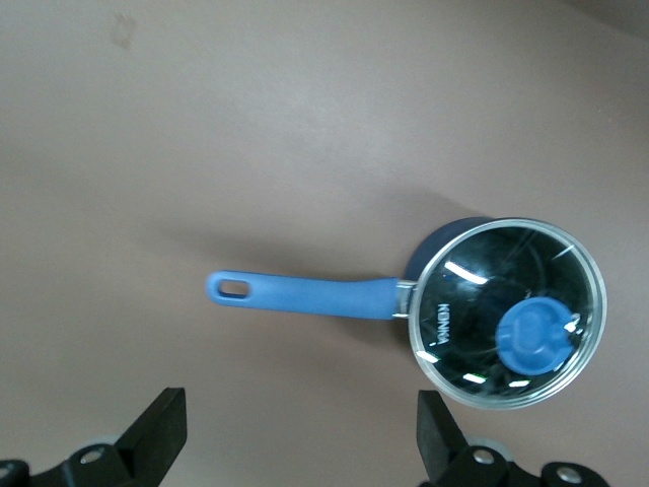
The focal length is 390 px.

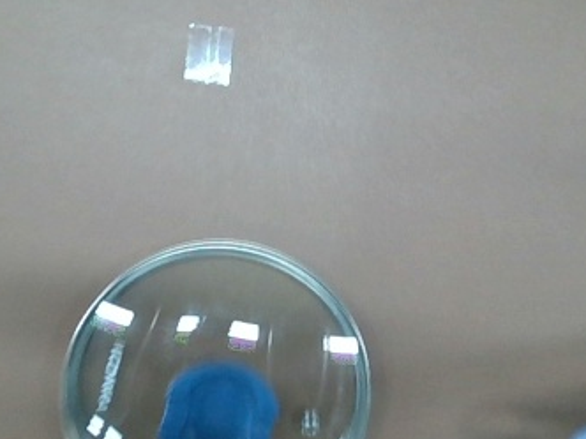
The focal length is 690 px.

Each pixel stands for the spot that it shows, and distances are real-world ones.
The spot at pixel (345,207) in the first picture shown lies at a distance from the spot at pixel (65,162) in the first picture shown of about 29.2cm.
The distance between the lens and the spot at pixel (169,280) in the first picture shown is 41.9cm.
